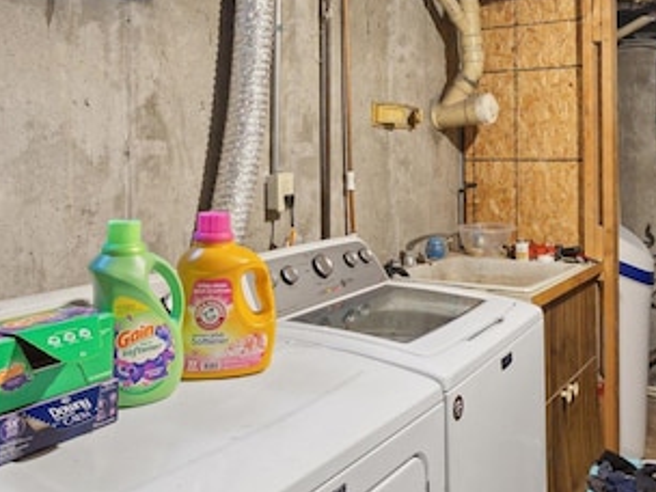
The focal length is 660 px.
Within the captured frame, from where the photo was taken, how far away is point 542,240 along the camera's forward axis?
10.0 ft

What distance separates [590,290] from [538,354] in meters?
1.11

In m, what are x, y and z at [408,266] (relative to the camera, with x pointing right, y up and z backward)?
(0.34, -0.08, -2.67)

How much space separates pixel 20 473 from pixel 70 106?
986 millimetres

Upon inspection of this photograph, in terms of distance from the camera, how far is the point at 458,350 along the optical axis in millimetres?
1362

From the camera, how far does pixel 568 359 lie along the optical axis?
7.72ft

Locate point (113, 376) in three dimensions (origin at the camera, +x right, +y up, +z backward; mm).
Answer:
(-312, -192, -1022)

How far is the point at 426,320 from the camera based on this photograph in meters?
1.67

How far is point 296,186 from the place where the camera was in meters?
2.29

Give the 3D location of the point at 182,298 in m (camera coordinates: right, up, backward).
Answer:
(-0.25, -0.09, -1.19)

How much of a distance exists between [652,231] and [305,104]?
99.1 inches

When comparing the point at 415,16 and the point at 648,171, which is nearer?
the point at 415,16

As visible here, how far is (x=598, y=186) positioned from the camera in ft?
9.48

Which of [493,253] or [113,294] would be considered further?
[493,253]

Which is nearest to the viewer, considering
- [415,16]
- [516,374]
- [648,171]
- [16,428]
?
[16,428]

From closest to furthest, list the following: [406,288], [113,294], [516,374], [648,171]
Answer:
[113,294]
[516,374]
[406,288]
[648,171]

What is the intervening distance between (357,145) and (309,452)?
177 cm

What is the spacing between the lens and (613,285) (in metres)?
2.86

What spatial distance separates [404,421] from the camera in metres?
1.10

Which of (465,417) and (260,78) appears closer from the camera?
(465,417)

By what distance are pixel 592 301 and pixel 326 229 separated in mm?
1200

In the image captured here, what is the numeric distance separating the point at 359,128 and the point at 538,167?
3.33 feet

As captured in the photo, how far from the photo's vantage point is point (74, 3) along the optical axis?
1593mm
